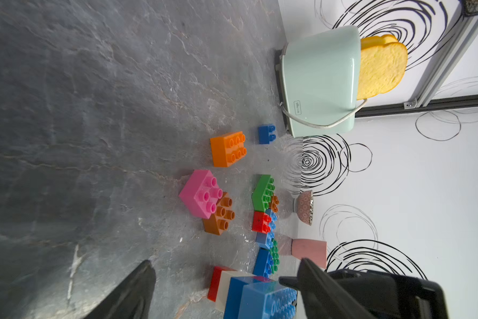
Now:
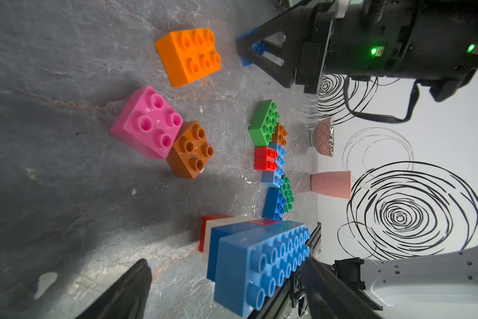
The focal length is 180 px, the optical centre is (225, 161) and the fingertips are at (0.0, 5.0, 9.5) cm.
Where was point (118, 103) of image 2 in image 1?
[185, 177]
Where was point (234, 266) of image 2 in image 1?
[252, 310]
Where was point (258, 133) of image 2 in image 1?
[259, 201]
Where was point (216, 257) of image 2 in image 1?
[239, 302]
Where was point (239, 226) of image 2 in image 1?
[248, 279]
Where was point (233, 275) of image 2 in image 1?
[251, 317]
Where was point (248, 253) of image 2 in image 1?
[265, 299]
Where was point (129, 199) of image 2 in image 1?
[177, 245]
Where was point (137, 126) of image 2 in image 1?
[202, 198]
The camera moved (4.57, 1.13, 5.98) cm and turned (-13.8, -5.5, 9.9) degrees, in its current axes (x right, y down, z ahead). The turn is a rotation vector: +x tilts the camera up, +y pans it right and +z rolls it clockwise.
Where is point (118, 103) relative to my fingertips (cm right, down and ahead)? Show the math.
Same point in image 1: (185, 177)
Lens distortion: small
With the camera's turn undone = (185, 177) rotated by (13.8, 5.5, -9.9) degrees = (202, 139)
Shift in x = 202 - 118 = 84 px
Pixels from centre = 202 - 225 = -23 px
Depth = (focal length * move right - pixels from centre * move ahead) / shift = (180 * 4.57 - (-23) * 5.98) / 84 = (822.6 - (-137.54)) / 84 = 960.14 / 84 = 11.4 cm
Right of the camera ≈ -6.8 cm
Down from the camera ≈ -3.4 cm
Offset = (right, down, depth) - fingertips = (-6.8, -3.4, 11.4) - (0.0, 5.0, 9.5) = (-6.8, -8.4, 1.9) cm
Between the fingers? no
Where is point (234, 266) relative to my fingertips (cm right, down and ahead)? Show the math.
Same point in image 1: (252, 310)
Lens distortion: small
With the camera's turn undone = (252, 310) rotated by (13.8, 5.5, -9.9) degrees = (284, 244)
Shift in x = 284 - 234 = 50 px
Pixels from centre = 284 - 225 = 59 px
Depth = (focal length * move right - pixels from centre * move ahead) / shift = (180 * 4.57 - 59 * 5.98) / 50 = (822.6 - 352.82) / 50 = 469.78 / 50 = 9.4 cm
Right of the camera ≈ 0.5 cm
Down from the camera ≈ 5.1 cm
Offset = (right, down, depth) - fingertips = (0.5, 5.1, 9.4) - (0.0, 5.0, 9.5) = (0.5, 0.1, -0.1) cm
Between the fingers? yes
